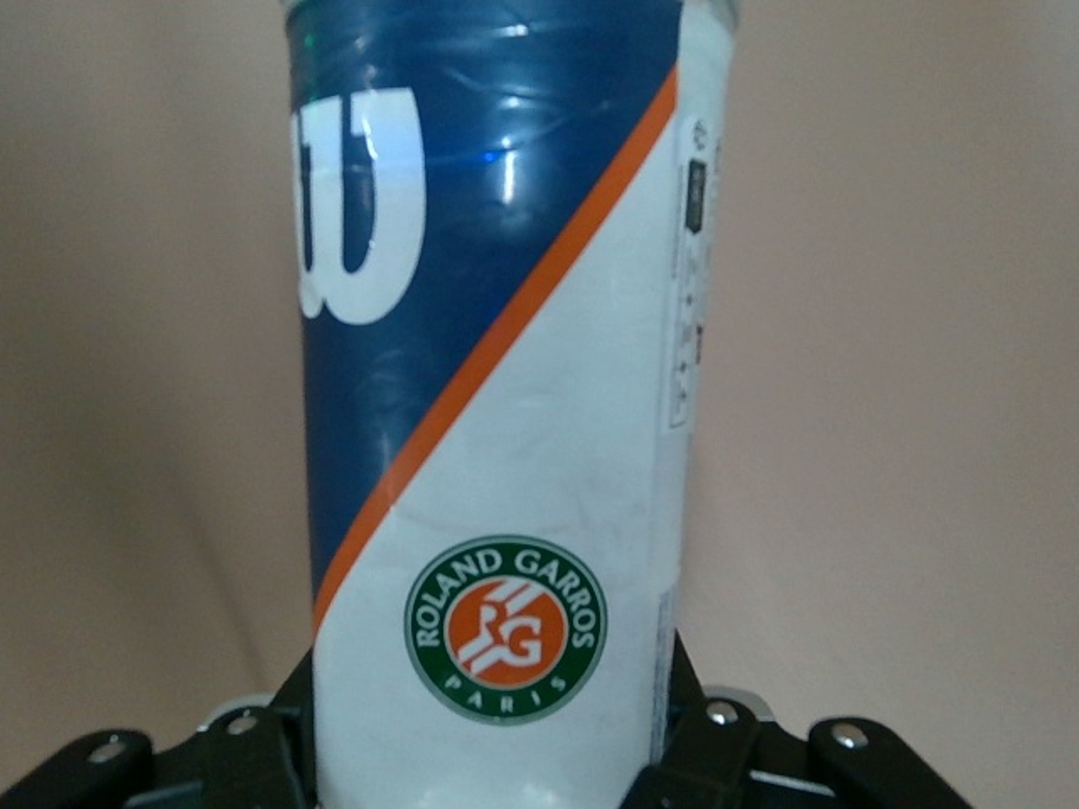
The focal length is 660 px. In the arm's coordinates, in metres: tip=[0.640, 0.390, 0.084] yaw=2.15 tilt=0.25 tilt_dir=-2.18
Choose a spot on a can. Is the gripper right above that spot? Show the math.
Can: at (499, 405)
Spot straight below the gripper: (500, 644)
Error right in the picture ~ 0.014 m
Error up in the picture ~ 0.051 m
Picture right, in the arm's axes = (cos(yaw), sin(yaw)) = (cos(2.15), sin(2.15)) = (-0.547, 0.837)
Picture up, in the arm's axes = (-sin(yaw), cos(yaw)) = (-0.837, -0.547)
Move = error right * picture right + error up * picture up = 0.014 * (-0.547, 0.837) + 0.051 * (-0.837, -0.547) = (-0.050, -0.016) m
Goal = tip + move = (0.640, 0.390) + (-0.050, -0.016) = (0.590, 0.374) m
Distance to move = sqrt((-0.050)**2 + (-0.016)**2) = 0.052 m
Lined up (within 0.02 m)? 0.052 >= 0.02, so no
